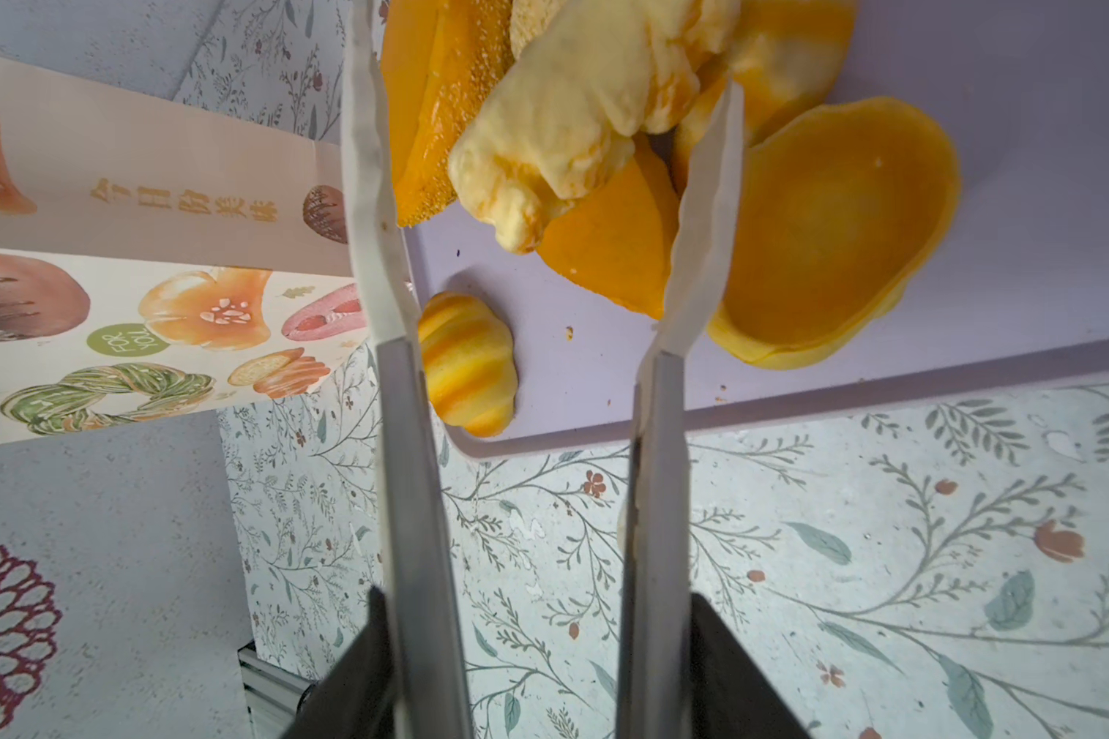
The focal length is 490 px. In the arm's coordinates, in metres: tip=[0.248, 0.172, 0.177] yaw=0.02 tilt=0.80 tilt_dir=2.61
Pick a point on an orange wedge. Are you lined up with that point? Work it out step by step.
Orange wedge: at (610, 249)
Going straight down, the gripper lands at: (542, 621)
Error right in the image ~ -0.051 m (measured in the arm's xy plane; from this camera angle, the point appears right of the landing spot)
Error up in the image ~ 0.076 m
Image right, in the arm's axes = (cos(yaw), sin(yaw)) = (cos(0.02), sin(0.02)) = (1.000, 0.020)
Image up, in the arm's axes = (-sin(yaw), cos(yaw)) = (-0.020, 1.000)
Move = error right * image right + error up * image up = -0.051 * (1.000, 0.020) + 0.076 * (-0.020, 1.000) = (-0.053, 0.075) m
New position = tip + move = (0.248, 0.172) + (-0.053, 0.075) = (0.195, 0.247) m
Distance to move = sqrt((-0.053)**2 + 0.075**2) = 0.092 m
Lined up (within 0.02 m)? 0.092 >= 0.02, so no
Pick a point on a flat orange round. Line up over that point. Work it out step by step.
Flat orange round: at (839, 218)
Going straight down, the gripper lands at: (542, 621)
Error right in the image ~ 0.027 m
Error up in the image ~ 0.081 m
Image right, in the arm's axes = (cos(yaw), sin(yaw)) = (cos(0.02), sin(0.02)) = (1.000, 0.020)
Image up, in the arm's axes = (-sin(yaw), cos(yaw)) = (-0.020, 1.000)
Move = error right * image right + error up * image up = 0.027 * (1.000, 0.020) + 0.081 * (-0.020, 1.000) = (0.025, 0.082) m
New position = tip + move = (0.248, 0.172) + (0.025, 0.082) = (0.273, 0.254) m
Distance to move = sqrt(0.025**2 + 0.082**2) = 0.086 m
Lined up to begin with (within 0.02 m)? 0.086 >= 0.02, so no
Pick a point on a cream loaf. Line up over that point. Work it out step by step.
Cream loaf: at (595, 88)
Going straight down, the gripper lands at: (542, 621)
Error right in the image ~ -0.032 m (measured in the arm's xy plane; from this camera angle, the point appears right of the landing spot)
Error up in the image ~ 0.118 m
Image right, in the arm's axes = (cos(yaw), sin(yaw)) = (cos(0.02), sin(0.02)) = (1.000, 0.020)
Image up, in the arm's axes = (-sin(yaw), cos(yaw)) = (-0.020, 1.000)
Move = error right * image right + error up * image up = -0.032 * (1.000, 0.020) + 0.118 * (-0.020, 1.000) = (-0.034, 0.117) m
New position = tip + move = (0.248, 0.172) + (-0.034, 0.117) = (0.214, 0.289) m
Distance to move = sqrt((-0.034)**2 + 0.117**2) = 0.122 m
Lined up to begin with (within 0.02 m)? 0.122 >= 0.02, so no
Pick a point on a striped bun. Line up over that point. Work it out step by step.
Striped bun: at (793, 6)
Going straight down, the gripper lands at: (542, 621)
Error right in the image ~ 0.008 m
Error up in the image ~ 0.153 m
Image right, in the arm's axes = (cos(yaw), sin(yaw)) = (cos(0.02), sin(0.02)) = (1.000, 0.020)
Image up, in the arm's axes = (-sin(yaw), cos(yaw)) = (-0.020, 1.000)
Move = error right * image right + error up * image up = 0.008 * (1.000, 0.020) + 0.153 * (-0.020, 1.000) = (0.005, 0.153) m
New position = tip + move = (0.248, 0.172) + (0.005, 0.153) = (0.253, 0.325) m
Distance to move = sqrt(0.005**2 + 0.153**2) = 0.153 m
Lined up to begin with (within 0.02 m)? 0.153 >= 0.02, so no
